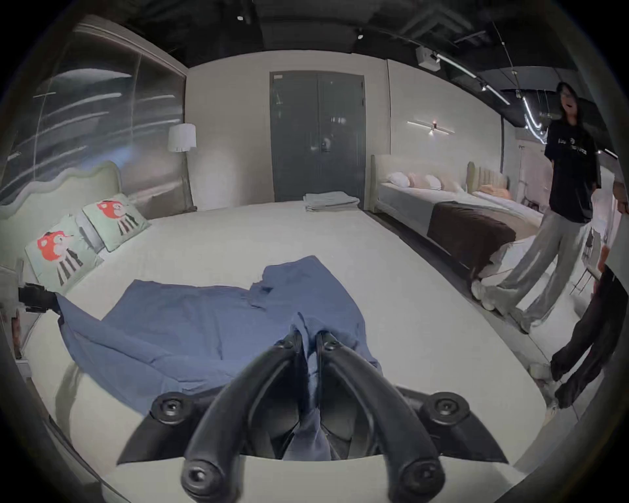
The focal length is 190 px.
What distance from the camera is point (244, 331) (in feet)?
0.963

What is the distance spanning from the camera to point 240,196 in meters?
2.634

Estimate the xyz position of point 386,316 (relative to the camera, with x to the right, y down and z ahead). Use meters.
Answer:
(0.137, 0.123, 0.326)

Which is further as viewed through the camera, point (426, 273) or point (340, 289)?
point (426, 273)

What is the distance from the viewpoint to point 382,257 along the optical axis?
529 mm

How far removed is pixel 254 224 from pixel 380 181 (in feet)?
7.724

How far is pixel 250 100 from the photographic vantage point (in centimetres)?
200.4

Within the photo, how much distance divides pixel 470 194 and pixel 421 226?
8.778ft

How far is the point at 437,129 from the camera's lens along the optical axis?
7.902 ft

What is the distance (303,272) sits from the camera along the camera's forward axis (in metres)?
0.441

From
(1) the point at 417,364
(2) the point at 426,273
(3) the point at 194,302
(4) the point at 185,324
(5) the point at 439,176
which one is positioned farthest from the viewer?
(5) the point at 439,176

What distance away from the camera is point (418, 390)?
189 mm

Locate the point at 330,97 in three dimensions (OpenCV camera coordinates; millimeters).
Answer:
(230, -2306, 2128)

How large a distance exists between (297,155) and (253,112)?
3.157 feet

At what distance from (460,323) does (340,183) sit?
277.2 cm

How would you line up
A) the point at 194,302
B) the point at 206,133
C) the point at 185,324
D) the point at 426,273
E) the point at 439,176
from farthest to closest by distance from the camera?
the point at 439,176, the point at 206,133, the point at 426,273, the point at 194,302, the point at 185,324

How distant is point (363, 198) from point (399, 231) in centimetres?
105.5

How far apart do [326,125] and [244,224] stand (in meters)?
2.351

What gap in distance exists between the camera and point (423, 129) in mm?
2415

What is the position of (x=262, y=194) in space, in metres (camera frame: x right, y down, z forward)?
(-0.798, -0.881, 2.681)

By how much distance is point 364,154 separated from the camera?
2589mm

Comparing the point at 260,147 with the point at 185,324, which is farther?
the point at 260,147

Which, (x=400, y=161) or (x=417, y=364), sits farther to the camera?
(x=400, y=161)
